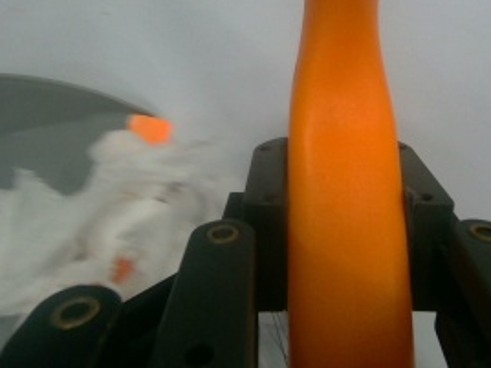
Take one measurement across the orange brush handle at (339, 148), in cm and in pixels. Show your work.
Actual span ≈ 2.3 cm
Opposite edges: (289, 150), (397, 146)
Apparent span = √((397 − 289)² + (150 − 146)²) = 108 px
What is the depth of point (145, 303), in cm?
6.5
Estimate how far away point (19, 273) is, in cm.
15.5
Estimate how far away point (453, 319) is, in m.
0.071
